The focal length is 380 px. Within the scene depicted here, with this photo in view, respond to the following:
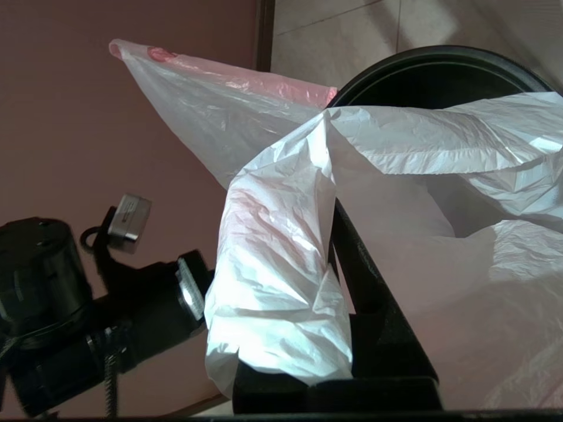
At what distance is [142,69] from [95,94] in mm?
129

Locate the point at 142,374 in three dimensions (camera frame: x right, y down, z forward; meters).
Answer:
(-0.254, 0.298, 0.683)

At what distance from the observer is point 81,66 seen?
1.831 ft

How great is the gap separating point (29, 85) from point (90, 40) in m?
0.114

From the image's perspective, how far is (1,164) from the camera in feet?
1.648

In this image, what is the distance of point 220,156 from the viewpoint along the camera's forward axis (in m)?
0.571

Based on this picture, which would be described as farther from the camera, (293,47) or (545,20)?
(293,47)

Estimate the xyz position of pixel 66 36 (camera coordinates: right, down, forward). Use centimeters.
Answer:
(-31.3, -25.4, 54.0)

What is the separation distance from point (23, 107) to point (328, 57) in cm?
52.1

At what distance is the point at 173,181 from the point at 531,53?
57.5 centimetres

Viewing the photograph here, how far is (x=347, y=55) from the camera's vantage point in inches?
27.52

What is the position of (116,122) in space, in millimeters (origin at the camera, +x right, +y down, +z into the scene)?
(-266, -142, 602)

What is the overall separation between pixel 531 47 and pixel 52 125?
66.5cm

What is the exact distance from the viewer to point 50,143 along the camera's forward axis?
541 mm

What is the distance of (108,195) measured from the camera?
605 mm

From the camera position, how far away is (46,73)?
1.733 feet

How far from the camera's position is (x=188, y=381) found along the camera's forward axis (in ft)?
2.455

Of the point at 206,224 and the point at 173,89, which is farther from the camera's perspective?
the point at 206,224

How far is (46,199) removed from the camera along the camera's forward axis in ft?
1.786

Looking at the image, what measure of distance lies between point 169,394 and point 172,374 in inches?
1.56

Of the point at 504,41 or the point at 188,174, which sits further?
the point at 188,174
